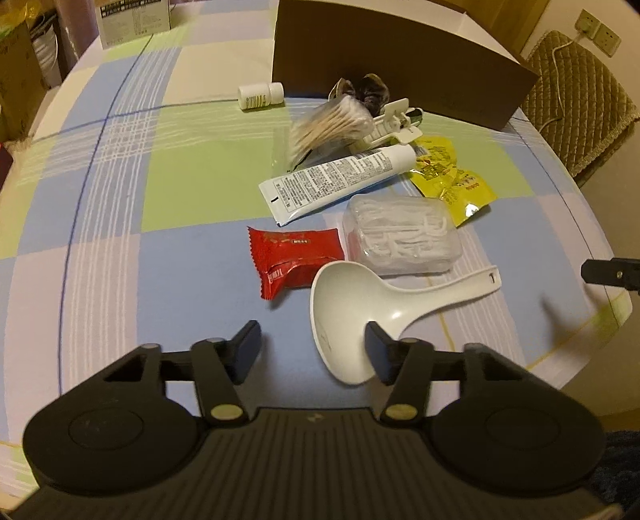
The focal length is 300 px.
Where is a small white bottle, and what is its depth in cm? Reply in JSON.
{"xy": [261, 94], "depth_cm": 27.7}
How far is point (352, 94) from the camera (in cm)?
27.3
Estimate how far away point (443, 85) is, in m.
0.29
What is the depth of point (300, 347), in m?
0.19
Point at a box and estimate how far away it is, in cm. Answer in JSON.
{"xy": [430, 53], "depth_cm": 25.4}
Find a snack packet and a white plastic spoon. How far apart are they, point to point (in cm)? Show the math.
Snack packet: at (285, 259), depth ≈ 18.9 cm
White plastic spoon: at (350, 297), depth ≈ 18.1 cm
Difference across the image ≈ 4.7 cm
Depth difference = 18.9 − 18.1 = 0.8 cm
Total distance = √(difference across the image² + depth difference²) = √(4.7² + 0.8²) = 4.8 cm
